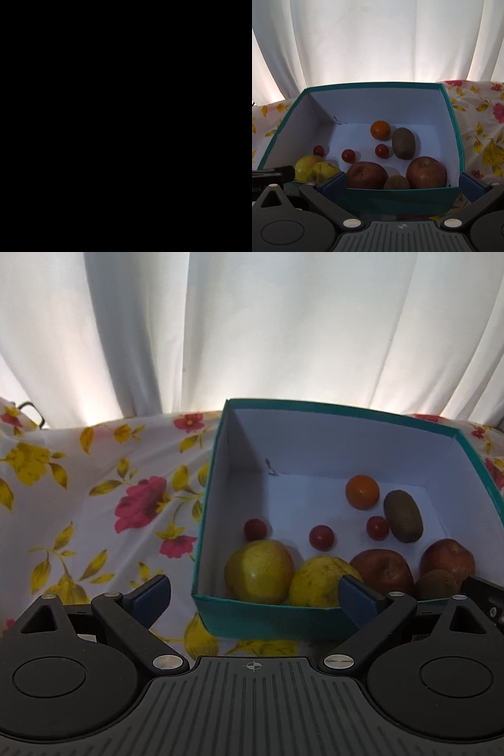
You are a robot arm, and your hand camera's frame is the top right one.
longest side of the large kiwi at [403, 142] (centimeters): 6.4
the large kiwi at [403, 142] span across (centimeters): 4.4
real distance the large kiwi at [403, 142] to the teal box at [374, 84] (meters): 0.124
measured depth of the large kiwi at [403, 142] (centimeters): 31.3
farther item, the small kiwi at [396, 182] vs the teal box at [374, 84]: teal box
